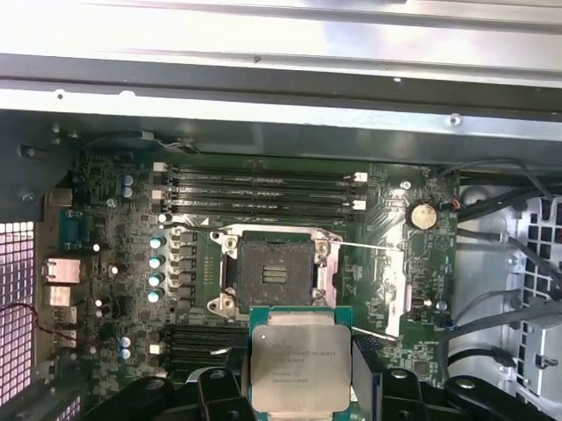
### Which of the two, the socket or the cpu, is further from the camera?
The socket

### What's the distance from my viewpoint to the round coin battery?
270 mm

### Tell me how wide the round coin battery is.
24 mm

